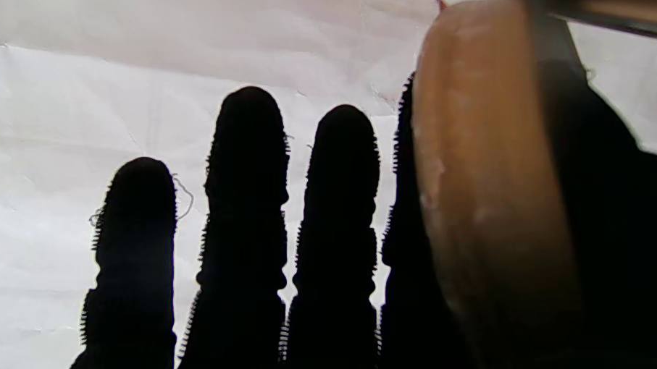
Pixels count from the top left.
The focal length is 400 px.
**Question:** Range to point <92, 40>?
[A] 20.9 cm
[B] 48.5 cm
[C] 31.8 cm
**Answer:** A

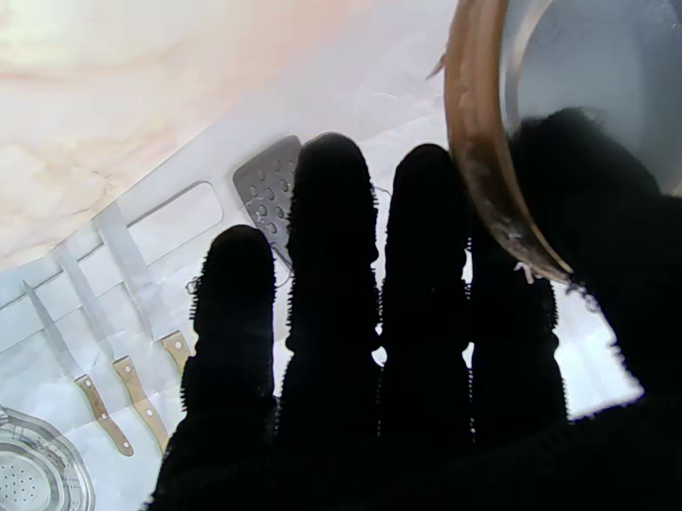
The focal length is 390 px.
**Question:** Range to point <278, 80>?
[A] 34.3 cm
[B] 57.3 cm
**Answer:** A

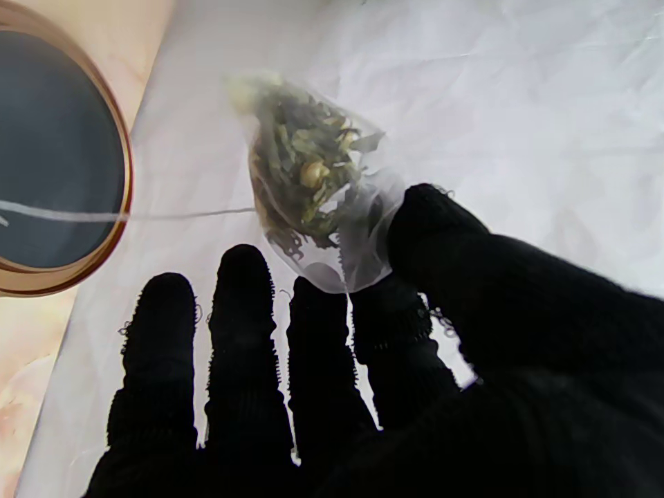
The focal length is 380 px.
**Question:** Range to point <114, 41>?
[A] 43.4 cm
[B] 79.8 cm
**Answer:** A

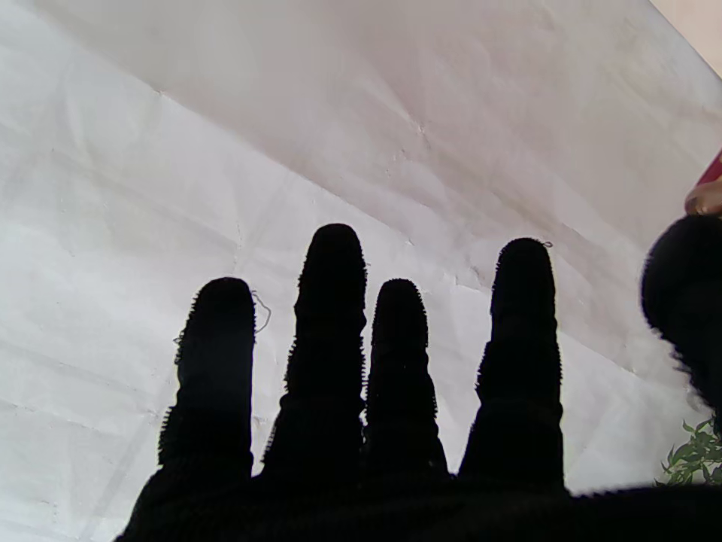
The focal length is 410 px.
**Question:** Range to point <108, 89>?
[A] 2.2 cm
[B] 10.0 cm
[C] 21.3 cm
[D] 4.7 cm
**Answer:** C

